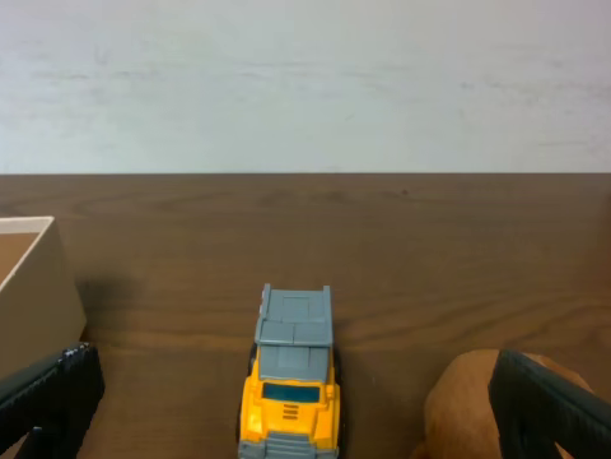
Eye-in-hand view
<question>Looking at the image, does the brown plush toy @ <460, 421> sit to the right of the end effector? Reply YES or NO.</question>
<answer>YES</answer>
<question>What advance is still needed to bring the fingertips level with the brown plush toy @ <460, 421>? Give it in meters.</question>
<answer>0.076 meters from the fingertips.</answer>
